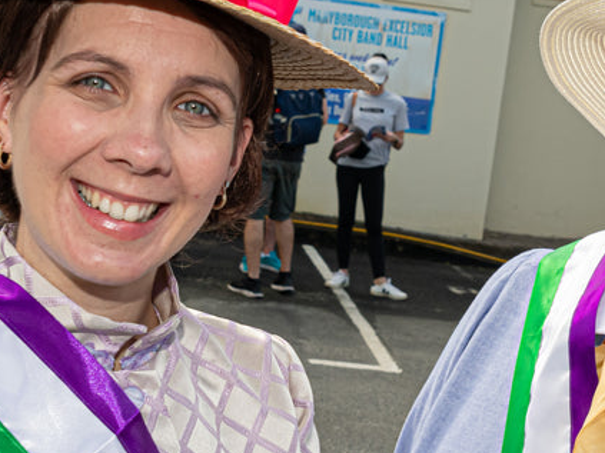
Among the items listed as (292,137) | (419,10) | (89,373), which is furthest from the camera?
(419,10)

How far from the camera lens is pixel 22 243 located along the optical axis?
1.50 m

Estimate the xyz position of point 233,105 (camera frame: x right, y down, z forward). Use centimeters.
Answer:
(-8, -15, 153)

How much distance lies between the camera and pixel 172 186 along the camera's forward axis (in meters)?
1.45

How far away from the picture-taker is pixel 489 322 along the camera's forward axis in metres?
1.89

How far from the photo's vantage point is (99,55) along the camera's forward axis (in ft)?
4.73

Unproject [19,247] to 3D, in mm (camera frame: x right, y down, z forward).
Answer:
(-339, 28, 1507)

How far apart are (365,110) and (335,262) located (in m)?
2.02

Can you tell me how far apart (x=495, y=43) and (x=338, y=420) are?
781 cm

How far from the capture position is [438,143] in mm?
13066

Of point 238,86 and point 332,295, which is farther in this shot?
point 332,295

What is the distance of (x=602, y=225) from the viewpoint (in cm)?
1452

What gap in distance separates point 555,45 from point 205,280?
6.90 m

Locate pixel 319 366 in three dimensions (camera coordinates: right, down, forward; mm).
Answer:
(103, 830, 7026)

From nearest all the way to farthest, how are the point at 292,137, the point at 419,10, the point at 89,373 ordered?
the point at 89,373
the point at 292,137
the point at 419,10

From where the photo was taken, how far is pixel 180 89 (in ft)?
4.81

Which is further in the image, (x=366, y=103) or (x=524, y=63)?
(x=524, y=63)

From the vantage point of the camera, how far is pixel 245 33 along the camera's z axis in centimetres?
156

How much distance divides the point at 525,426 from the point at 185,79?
0.69 m

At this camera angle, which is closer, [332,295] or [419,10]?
[332,295]

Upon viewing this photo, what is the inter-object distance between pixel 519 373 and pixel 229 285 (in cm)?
717

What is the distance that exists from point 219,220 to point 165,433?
0.42 meters

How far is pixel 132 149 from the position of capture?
1.41 metres
